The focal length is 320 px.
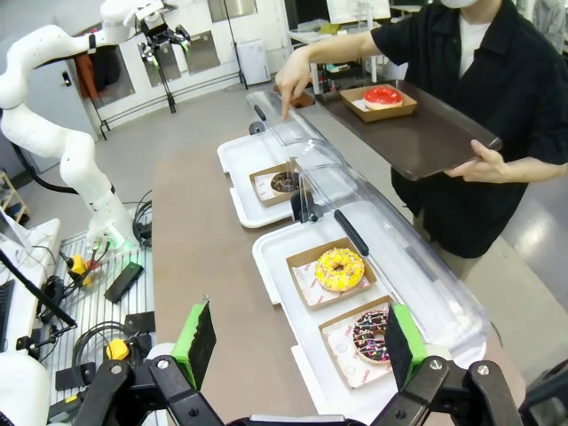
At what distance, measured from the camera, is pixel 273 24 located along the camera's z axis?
375.3 centimetres

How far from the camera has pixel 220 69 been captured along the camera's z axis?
395.7cm

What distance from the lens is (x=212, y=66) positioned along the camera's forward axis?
12.785 feet

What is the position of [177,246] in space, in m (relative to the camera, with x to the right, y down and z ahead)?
(-0.270, 0.068, 0.782)

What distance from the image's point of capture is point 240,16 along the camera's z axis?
3.559m

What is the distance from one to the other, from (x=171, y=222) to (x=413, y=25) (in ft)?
2.615

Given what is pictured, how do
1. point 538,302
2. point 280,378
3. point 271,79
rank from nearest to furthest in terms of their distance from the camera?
1. point 280,378
2. point 538,302
3. point 271,79

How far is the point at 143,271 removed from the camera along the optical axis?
36.91 inches

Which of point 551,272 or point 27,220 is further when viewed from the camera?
point 27,220

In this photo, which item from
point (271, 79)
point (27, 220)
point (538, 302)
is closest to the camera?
point (538, 302)

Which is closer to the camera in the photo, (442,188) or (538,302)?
(442,188)

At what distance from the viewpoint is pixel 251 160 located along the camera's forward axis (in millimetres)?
999

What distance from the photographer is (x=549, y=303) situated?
126.3 centimetres

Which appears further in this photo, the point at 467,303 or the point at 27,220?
the point at 27,220

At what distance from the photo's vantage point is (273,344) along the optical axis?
55.1 centimetres

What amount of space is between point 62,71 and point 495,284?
4746 millimetres

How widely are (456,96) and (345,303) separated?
1.489 ft

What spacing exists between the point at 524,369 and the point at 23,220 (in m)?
4.412

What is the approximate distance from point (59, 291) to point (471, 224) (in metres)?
1.212

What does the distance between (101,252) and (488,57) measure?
119.5 cm

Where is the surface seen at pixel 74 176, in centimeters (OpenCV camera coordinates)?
(-61.7, -12.8, 80.0)

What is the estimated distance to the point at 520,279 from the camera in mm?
1424

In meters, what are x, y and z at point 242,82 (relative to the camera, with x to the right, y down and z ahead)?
(-0.557, -1.823, 4.001)
